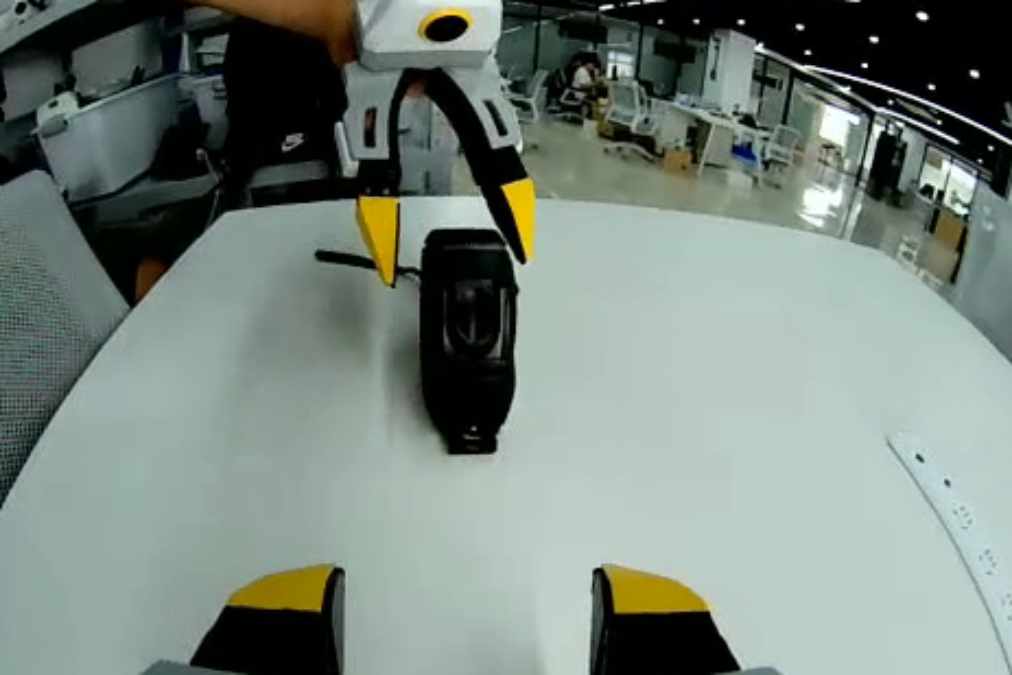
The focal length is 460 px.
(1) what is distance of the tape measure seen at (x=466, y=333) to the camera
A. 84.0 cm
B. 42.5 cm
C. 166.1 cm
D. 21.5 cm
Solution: D
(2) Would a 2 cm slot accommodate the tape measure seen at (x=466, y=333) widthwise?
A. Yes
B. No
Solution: B
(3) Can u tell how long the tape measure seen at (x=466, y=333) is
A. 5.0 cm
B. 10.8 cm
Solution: B
